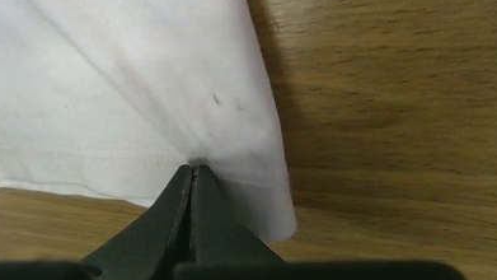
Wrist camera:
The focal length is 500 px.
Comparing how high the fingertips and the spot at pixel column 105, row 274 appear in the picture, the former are higher.
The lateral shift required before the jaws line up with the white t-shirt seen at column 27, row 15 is 4.9 cm left.
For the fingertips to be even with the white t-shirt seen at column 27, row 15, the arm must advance 3.6 cm.
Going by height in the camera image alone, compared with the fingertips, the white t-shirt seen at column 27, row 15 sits higher.
